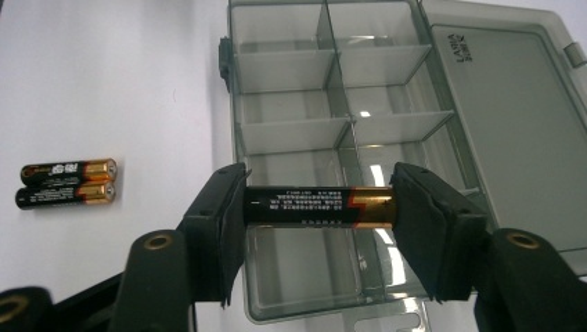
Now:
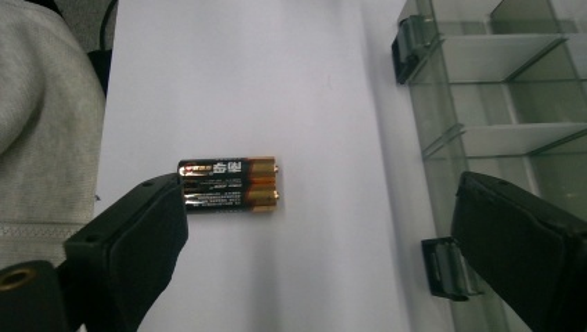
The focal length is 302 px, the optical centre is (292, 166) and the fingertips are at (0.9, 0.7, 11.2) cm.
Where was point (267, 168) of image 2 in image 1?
[101, 167]
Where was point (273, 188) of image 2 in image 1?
[103, 184]
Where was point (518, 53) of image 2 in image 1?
[313, 65]
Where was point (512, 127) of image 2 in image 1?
[281, 124]
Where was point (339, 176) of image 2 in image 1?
[173, 172]
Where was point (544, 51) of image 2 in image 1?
[332, 63]
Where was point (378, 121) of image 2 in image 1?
[211, 125]
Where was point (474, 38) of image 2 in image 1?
[265, 54]
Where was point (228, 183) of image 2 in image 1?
[66, 181]
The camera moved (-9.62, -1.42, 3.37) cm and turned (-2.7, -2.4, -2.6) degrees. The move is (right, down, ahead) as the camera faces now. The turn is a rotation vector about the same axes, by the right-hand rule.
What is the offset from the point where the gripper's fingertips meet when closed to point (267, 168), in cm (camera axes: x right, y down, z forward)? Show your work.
Same point in image 1: (101, 167)
Lens distortion: small
With the camera's turn undone = (101, 167) rotated by (2.7, 2.4, 2.6) degrees = (118, 145)
Parallax in x = 118 − 267 = -149 px
Pixels from centre = 118 − 292 = -174 px
Depth = (focal length × move right − pixels from centre × move ahead) ÷ parallax = (302 × (-9.62) − (-174) × 3.37) ÷ (-149) = (-2905.24 − (-586.38)) ÷ (-149) = -2318.86 ÷ (-149) = 15.6 cm
Right of the camera = (x − centre x) × depth ÷ focal length = (267 − 292) × 15.6 ÷ 302 = -1.3 cm
Down from the camera = (y − centre y) × depth ÷ focal length = (168 − 166) × 15.6 ÷ 302 = 0.1 cm
Offset = (right, down, depth) − fingertips = (-1.3, 0.1, 15.6) − (0.9, 0.7, 11.2) = (-2.2, -0.6, 4.4) cm
Would closing now pinch that exact spot? no
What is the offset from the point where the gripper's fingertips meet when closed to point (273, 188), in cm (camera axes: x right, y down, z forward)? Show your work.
Same point in image 1: (103, 184)
Lens distortion: small
With the camera's turn undone = (103, 184) rotated by (2.7, 2.4, 2.6) degrees = (120, 161)
Parallax in x = 120 − 273 = -153 px
Pixels from centre = 120 − 292 = -172 px
Depth = (focal length × move right − pixels from centre × move ahead) ÷ parallax = (302 × (-9.62) − (-172) × 3.37) ÷ (-153) = (-2905.24 − (-579.64)) ÷ (-153) = -2325.6 ÷ (-153) = 15.2 cm
Right of the camera = (x − centre x) × depth ÷ focal length = (273 − 292) × 15.2 ÷ 302 = -1.0 cm
Down from the camera = (y − centre y) × depth ÷ focal length = (188 − 166) × 15.2 ÷ 302 = 1.1 cm
Offset = (right, down, depth) − fingertips = (-1.0, 1.1, 15.2) − (0.9, 0.7, 11.2) = (-1.9, 0.4, 4.0) cm
Would closing now pinch that exact spot? no
